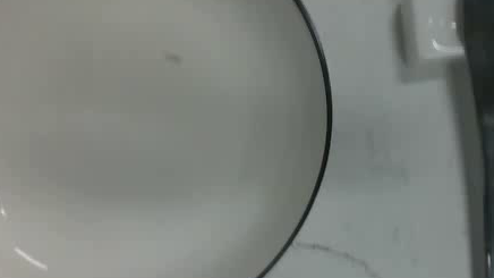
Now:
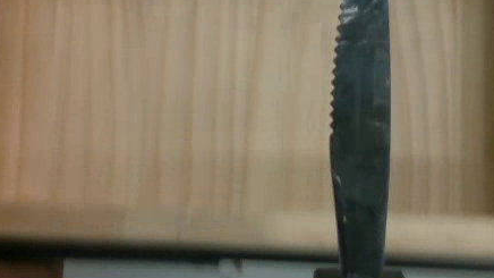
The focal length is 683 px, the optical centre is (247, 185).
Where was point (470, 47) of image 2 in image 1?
out of view
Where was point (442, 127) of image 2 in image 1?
out of view
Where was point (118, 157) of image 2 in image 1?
out of view
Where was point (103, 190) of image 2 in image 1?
out of view
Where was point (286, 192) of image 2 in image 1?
out of view
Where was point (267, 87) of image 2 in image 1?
out of view
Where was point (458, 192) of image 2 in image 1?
out of view
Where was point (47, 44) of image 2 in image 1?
out of view
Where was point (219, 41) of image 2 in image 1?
out of view
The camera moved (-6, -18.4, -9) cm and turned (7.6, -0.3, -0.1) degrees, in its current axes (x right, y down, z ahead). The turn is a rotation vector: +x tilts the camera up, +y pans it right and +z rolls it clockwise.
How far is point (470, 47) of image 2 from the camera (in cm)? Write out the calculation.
Match in image 1: out of view, so can't triangulate
Depth by eye ~ 42.5 cm
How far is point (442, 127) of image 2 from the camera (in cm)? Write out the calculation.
Match in image 1: out of view, so can't triangulate
Depth by eye ~ 41.8 cm
